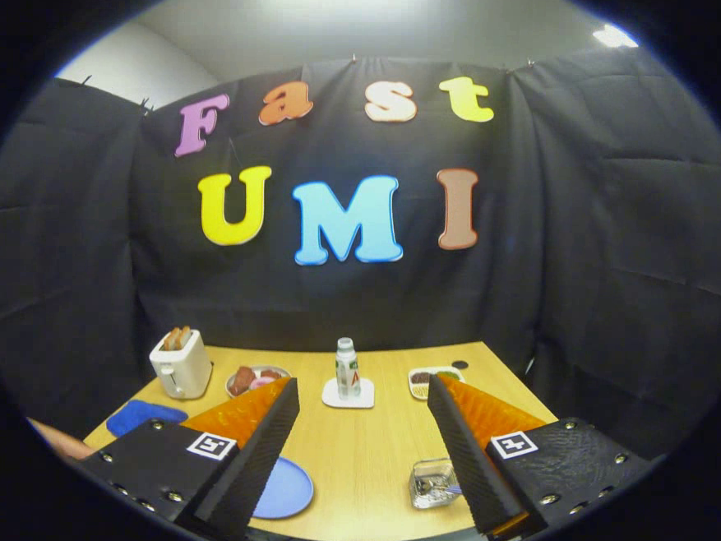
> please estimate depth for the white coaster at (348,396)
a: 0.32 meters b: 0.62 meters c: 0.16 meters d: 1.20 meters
b
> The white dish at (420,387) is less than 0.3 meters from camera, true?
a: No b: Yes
a
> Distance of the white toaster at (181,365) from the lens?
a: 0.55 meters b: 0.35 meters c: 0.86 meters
a
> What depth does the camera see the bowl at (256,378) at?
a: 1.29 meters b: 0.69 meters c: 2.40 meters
b
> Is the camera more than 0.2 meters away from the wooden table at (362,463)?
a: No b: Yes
b
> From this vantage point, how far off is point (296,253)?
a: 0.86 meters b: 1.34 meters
a
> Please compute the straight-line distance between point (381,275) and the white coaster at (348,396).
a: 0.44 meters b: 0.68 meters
a
